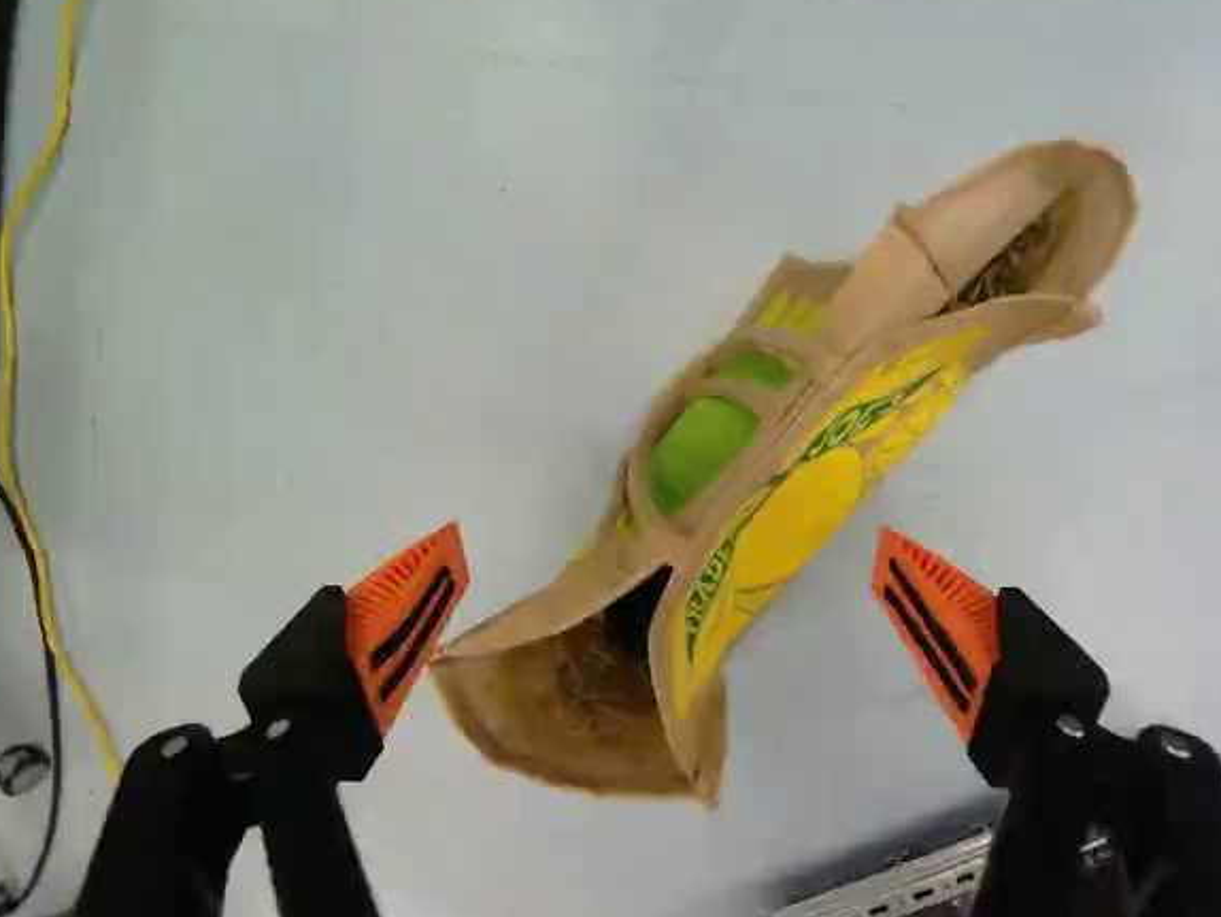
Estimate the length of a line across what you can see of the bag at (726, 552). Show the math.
Real size ≈ 44.9 cm
Endpoints: (534, 776), (1078, 145)
Size in the image = √((1078 − 534)² + (776 − 145)²) = 833 px
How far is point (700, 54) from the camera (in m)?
0.54
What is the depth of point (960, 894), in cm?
51.7
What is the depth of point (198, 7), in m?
0.61
